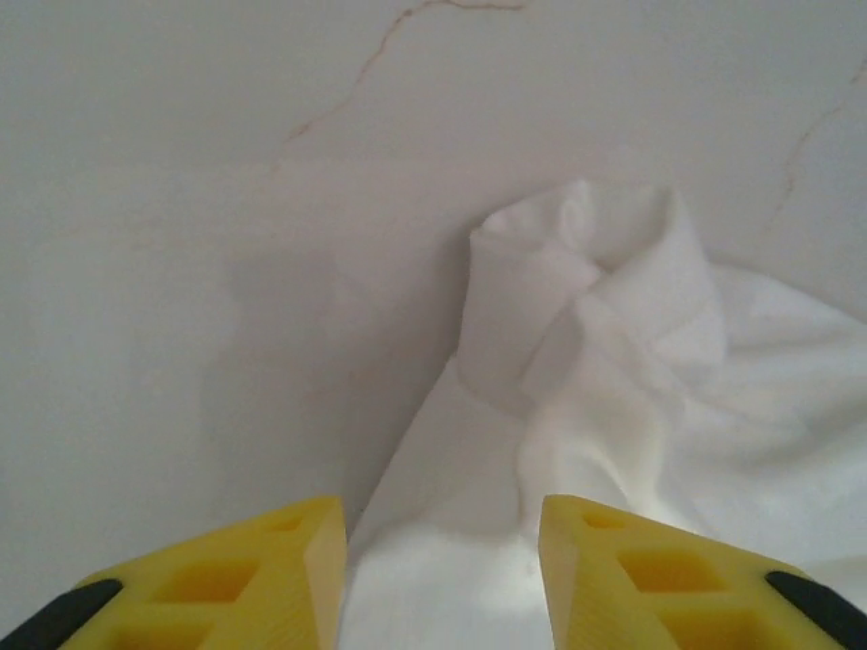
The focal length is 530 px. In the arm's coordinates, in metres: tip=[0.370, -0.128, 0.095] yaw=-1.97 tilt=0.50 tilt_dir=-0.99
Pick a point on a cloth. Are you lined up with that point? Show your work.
Cloth: pixel (642, 378)
Going straight down, the gripper lands at: (372, 429)
Error right in the picture ~ 0.064 m
Error up in the picture ~ 0.017 m
Picture right, in the arm's axes = (cos(yaw), sin(yaw)) = (cos(-1.97), sin(-1.97)) = (-0.389, -0.921)
Picture up, in the arm's axes = (-sin(yaw), cos(yaw)) = (0.921, -0.389)
Move = error right * picture right + error up * picture up = 0.064 * (-0.389, -0.921) + 0.017 * (0.921, -0.389) = (-0.009, -0.066) m
Target = tip + move = (0.370, -0.128) + (-0.009, -0.066) = (0.361, -0.194) m
Distance to move = sqrt((-0.009)**2 + (-0.066)**2) = 0.067 m
Lined up (within 0.02 m)? 0.067 >= 0.02, so no
